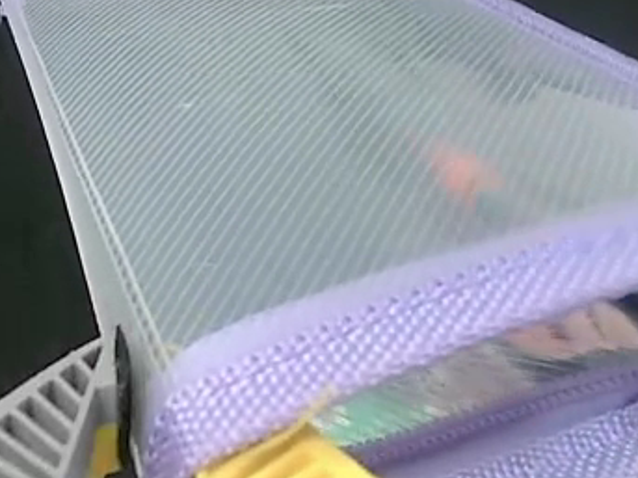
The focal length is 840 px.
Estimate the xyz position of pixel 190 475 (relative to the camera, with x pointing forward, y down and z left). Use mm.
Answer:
(99, 28, 15)

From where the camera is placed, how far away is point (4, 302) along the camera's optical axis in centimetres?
26.7

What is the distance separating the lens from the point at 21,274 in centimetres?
27.1

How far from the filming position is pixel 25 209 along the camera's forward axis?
0.276 m

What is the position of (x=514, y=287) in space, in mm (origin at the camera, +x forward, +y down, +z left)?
(111, 6, -25)

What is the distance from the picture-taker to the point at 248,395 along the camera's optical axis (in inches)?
3.94

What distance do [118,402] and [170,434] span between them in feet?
0.067

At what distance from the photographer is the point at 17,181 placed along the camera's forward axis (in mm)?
278

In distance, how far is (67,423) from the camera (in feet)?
0.351

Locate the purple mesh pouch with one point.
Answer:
(387, 147)

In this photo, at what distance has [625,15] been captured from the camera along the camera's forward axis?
0.346m

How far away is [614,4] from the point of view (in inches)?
13.62
